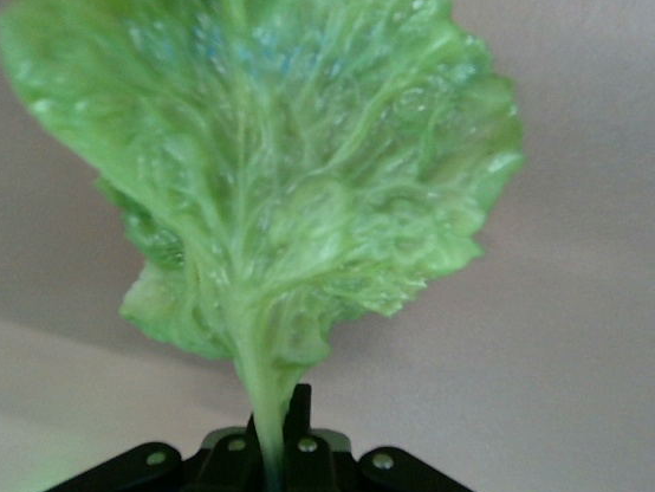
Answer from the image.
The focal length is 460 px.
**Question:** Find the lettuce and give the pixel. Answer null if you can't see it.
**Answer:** (267,162)

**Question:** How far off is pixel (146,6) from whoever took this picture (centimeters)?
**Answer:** 9.3

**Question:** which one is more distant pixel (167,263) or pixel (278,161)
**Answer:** pixel (167,263)

